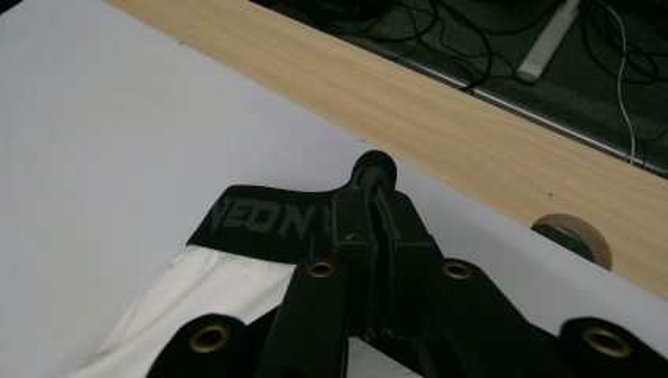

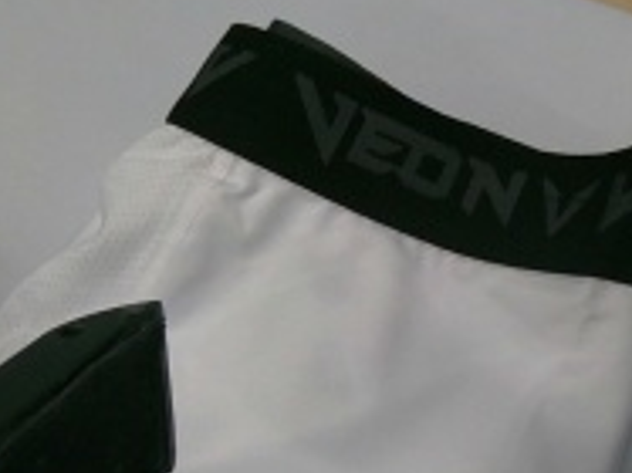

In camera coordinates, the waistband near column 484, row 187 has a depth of 19.9 centimeters.
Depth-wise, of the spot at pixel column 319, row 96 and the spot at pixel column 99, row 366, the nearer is the spot at pixel column 99, row 366.
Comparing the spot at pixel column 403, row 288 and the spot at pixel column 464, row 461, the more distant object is the spot at pixel column 403, row 288.
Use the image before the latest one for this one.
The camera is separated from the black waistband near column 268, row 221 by 21.0 centimeters.
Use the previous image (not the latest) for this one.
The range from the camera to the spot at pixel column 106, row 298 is 20.2 centimeters.
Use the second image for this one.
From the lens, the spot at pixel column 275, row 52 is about 21.5 centimeters away.
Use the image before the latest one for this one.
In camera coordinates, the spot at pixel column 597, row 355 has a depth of 5.2 centimeters.
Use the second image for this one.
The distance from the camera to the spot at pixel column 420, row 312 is 20.3 centimeters.
